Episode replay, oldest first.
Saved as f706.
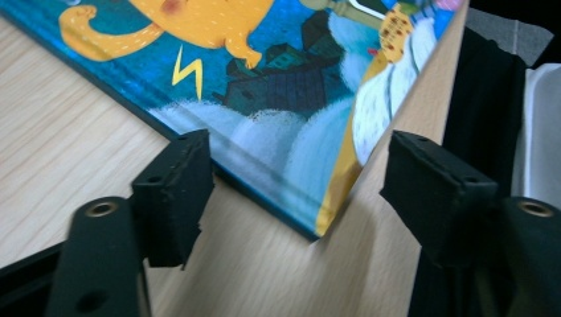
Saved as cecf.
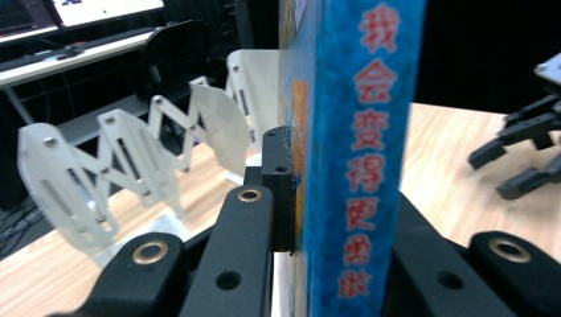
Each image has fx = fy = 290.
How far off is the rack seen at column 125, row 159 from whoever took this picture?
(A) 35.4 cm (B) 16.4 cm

A

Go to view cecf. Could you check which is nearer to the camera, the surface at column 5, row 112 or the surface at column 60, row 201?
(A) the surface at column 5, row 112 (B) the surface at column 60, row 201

B

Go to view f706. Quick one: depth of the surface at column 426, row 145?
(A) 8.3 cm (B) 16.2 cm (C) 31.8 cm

A

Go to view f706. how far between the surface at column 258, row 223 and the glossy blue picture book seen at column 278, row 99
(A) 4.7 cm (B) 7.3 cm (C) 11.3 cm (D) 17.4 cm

A

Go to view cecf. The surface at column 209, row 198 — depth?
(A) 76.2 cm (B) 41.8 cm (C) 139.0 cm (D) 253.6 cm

B

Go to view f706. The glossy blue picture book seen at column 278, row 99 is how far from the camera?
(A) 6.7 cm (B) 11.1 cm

B

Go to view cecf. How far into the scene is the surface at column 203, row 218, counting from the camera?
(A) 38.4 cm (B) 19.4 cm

A

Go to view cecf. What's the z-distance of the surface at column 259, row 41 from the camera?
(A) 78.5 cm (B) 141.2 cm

B

